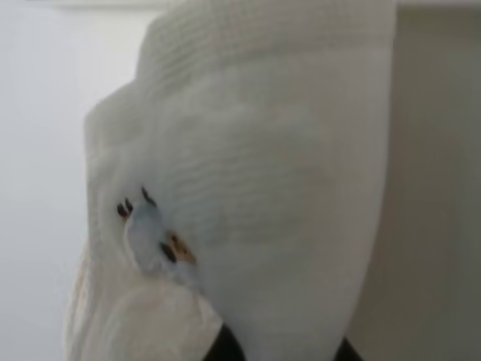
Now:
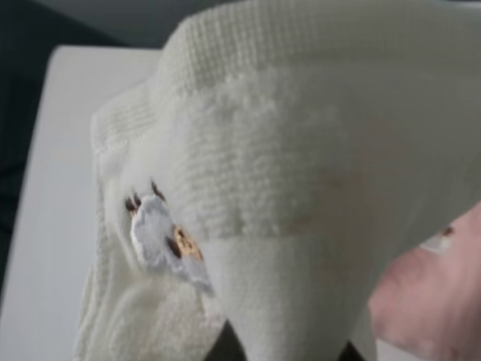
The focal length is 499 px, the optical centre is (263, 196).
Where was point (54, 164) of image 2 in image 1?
out of view
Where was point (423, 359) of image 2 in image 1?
out of view
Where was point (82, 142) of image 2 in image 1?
out of view
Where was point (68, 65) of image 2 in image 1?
out of view
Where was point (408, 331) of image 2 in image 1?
out of view
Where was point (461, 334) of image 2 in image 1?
out of view
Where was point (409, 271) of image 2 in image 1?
out of view
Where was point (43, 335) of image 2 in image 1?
out of view
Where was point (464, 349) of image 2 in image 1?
out of view
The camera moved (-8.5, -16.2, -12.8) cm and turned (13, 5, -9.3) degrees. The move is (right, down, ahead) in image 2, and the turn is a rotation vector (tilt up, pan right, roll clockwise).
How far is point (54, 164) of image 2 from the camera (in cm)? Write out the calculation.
Match in image 1: out of view, so can't triangulate
Depth by eye ≈ 60.6 cm
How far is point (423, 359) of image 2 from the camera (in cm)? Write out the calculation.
Match in image 1: out of view, so can't triangulate
Depth by eye ≈ 33.4 cm
